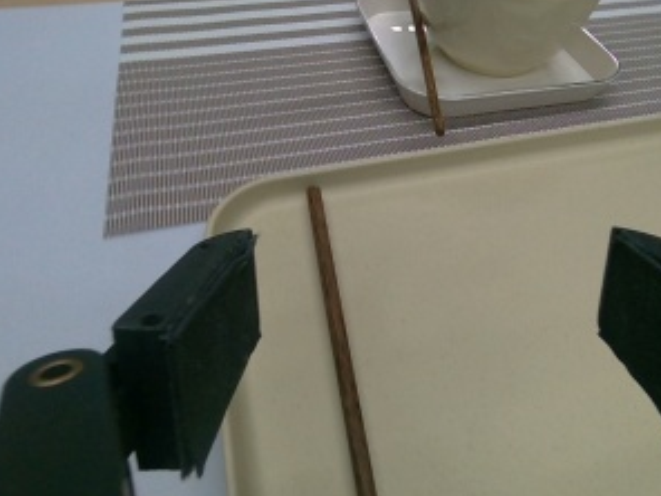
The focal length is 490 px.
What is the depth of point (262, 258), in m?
0.21
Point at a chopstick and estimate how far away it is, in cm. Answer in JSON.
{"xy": [356, 434], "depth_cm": 16.2}
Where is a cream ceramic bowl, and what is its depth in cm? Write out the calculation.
Position in the image: (503, 10)
Edges: (427, 18), (586, 18)
Size in pixels = 586 - 427 = 159 px
Actual size: about 9.2 cm
Distance from the camera = focal length * actual size / size in pixels = 490 * 9.2 / 159 = 28.4 cm
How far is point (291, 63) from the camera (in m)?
0.32
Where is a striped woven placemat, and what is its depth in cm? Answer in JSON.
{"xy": [257, 90], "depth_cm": 29.9}
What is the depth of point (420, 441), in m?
0.17
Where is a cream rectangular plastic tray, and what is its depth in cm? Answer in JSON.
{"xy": [510, 414], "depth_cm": 17.3}
